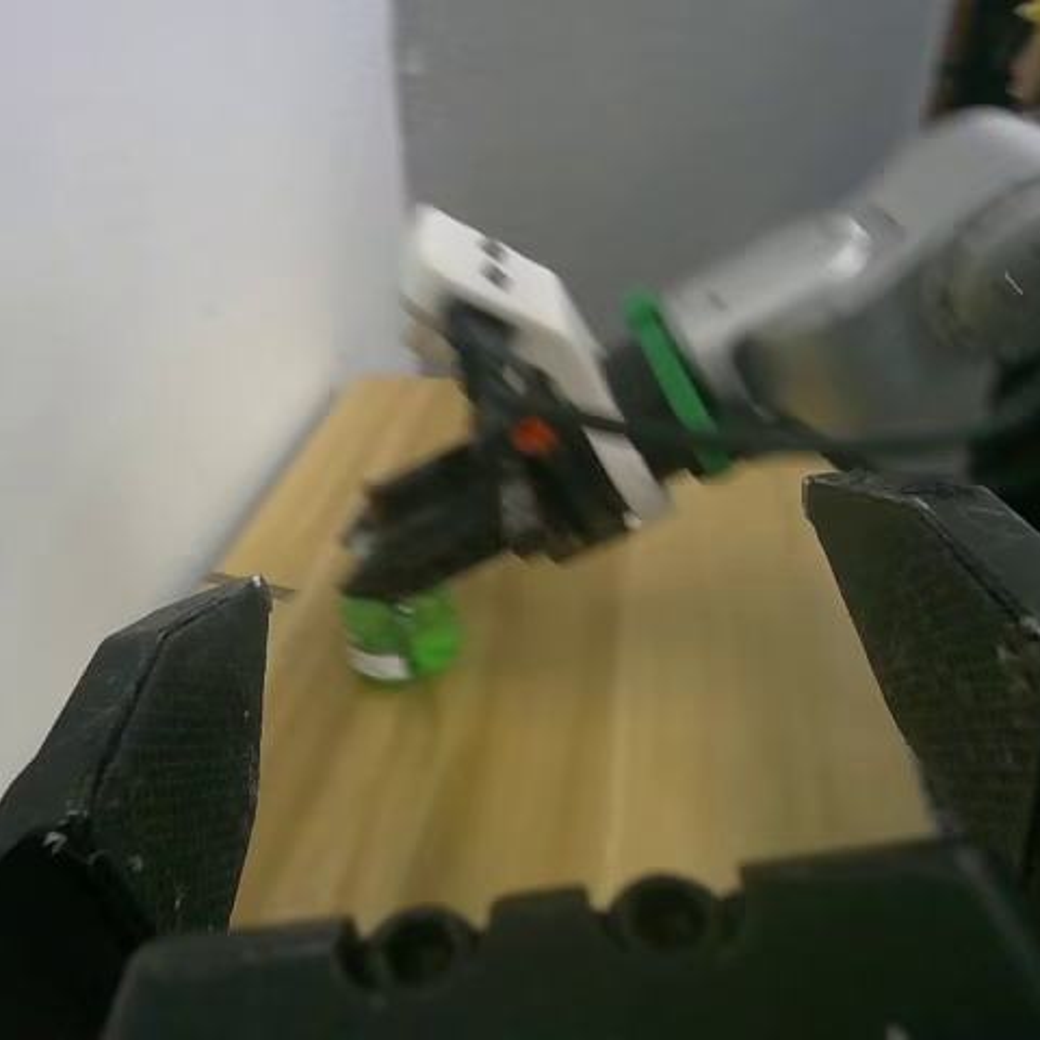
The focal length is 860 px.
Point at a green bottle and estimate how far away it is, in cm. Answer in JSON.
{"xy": [404, 635], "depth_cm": 31.1}
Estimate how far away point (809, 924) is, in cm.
5.3
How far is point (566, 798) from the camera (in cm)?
28.0
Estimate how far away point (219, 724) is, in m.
0.086
